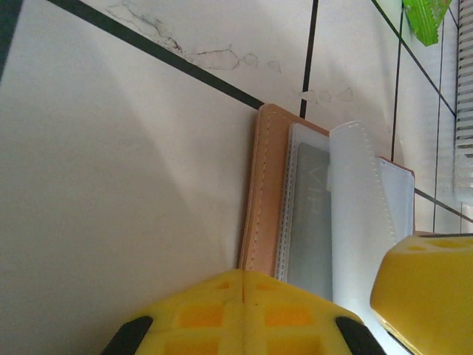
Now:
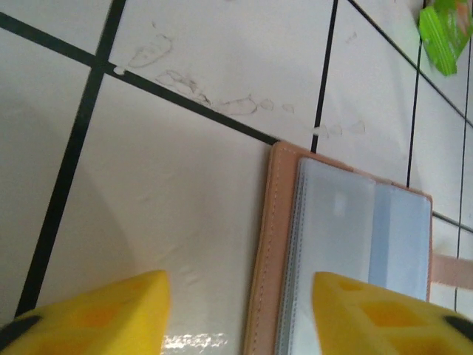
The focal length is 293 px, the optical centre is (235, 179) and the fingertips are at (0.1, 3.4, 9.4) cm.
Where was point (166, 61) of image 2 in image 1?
out of view
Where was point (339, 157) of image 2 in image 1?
[328, 126]
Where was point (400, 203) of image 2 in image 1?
[388, 175]
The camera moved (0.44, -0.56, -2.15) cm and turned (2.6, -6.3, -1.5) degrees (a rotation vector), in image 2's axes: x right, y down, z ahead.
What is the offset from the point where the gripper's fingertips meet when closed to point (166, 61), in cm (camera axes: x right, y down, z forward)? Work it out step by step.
Same point in image 1: out of view, so can't triangulate
Estimated depth ≈ 10.1 cm
Right of the camera = (x - centre x) * depth / focal length = (166 - 235) * 10.1 / 293 = -2.4 cm
Down from the camera = (y - centre y) * depth / focal length = (61 - 179) * 10.1 / 293 = -4.1 cm
Offset = (right, down, depth) - fingertips = (-2.4, -4.1, 10.1) - (0.1, 3.4, 9.4) = (-2.5, -7.5, 0.7) cm
Would closing now pinch that exact spot? no
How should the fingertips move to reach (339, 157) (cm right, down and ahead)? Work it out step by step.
Same point in image 1: (328, 126)
Lens distortion: small
With the camera's turn undone = (328, 126) rotated by (-2.6, 6.3, 1.5) degrees = (365, 141)
Parallax in x = 365 - 339 = 26 px
Pixels from centre = 365 - 235 = 130 px
Depth = (focal length * move right - pixels from centre * move ahead) / parallax = (293 * 0.44 - 130 * (-2.15)) / 26 = (128.92 - (-279.5)) / 26 = 408.42 / 26 = 15.7 cm
Right of the camera = (x - centre x) * depth / focal length = (339 - 235) * 15.7 / 293 = 5.6 cm
Down from the camera = (y - centre y) * depth / focal length = (157 - 179) * 15.7 / 293 = -1.2 cm
Offset = (right, down, depth) - fingertips = (5.6, -1.2, 15.7) - (0.1, 3.4, 9.4) = (5.5, -4.6, 6.3) cm
Would closing now pinch that exact spot? no
